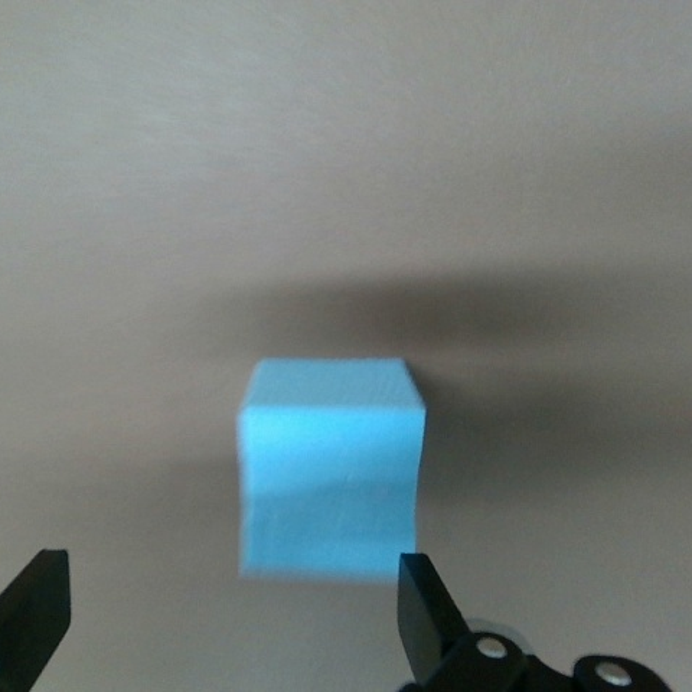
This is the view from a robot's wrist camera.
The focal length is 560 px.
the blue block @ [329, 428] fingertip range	4.8 centimetres
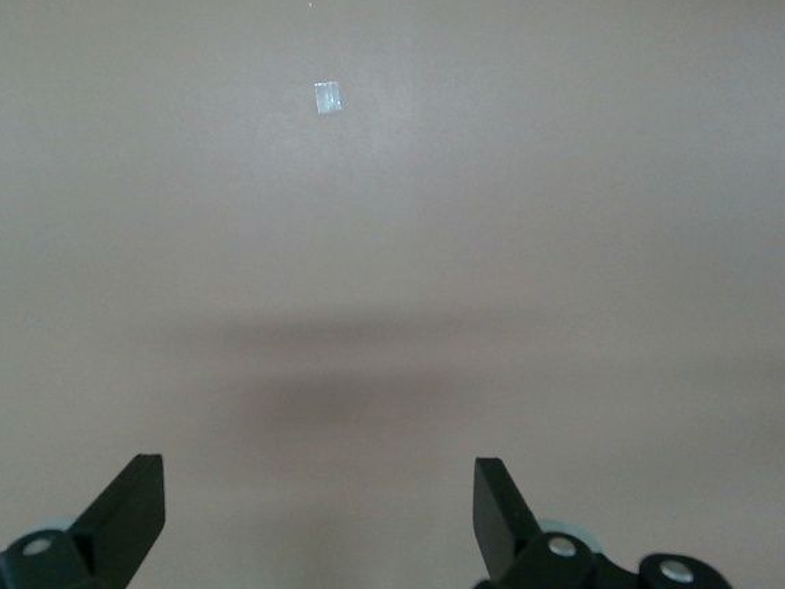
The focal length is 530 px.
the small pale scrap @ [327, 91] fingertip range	44.7 centimetres
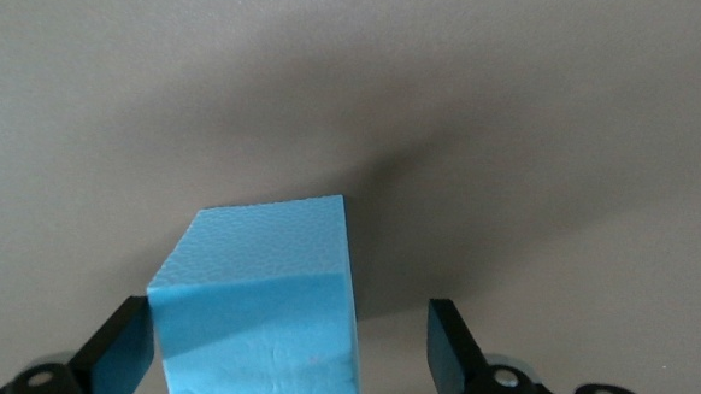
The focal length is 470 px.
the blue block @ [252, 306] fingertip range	4.1 centimetres
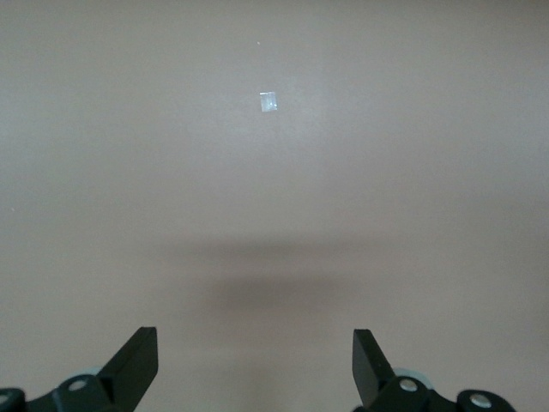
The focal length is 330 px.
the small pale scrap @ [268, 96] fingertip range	44.8 centimetres
